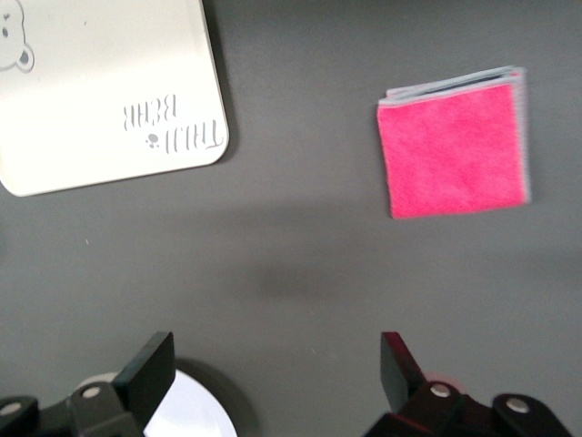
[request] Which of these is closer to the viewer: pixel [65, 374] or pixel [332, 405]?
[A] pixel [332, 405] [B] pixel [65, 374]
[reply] A
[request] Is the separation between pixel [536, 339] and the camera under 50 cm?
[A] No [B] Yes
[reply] B
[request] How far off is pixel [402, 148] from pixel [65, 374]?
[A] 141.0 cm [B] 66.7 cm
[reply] B
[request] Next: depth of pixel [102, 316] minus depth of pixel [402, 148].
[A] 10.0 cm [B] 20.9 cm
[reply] B
